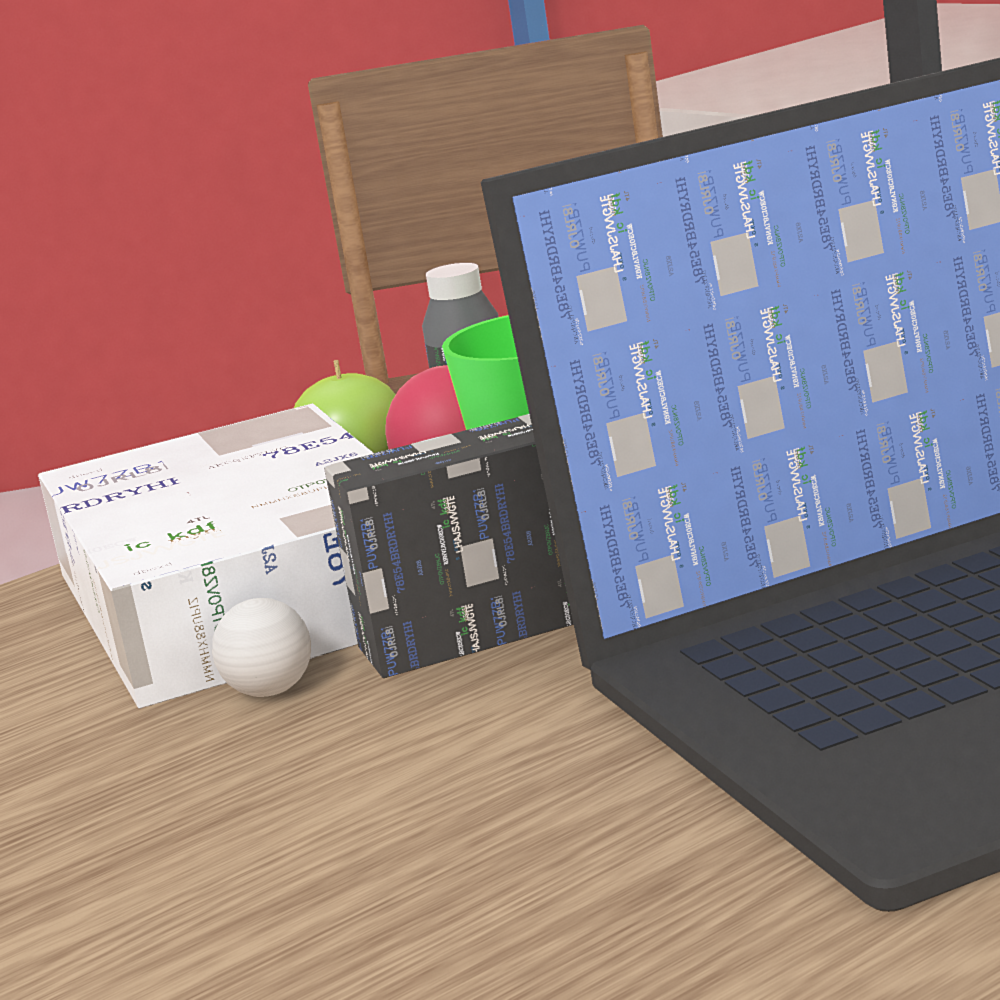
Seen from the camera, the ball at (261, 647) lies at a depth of eighty-nine centimetres.
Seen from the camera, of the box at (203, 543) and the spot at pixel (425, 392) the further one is the spot at pixel (425, 392).
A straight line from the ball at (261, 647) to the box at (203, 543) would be seven centimetres long.
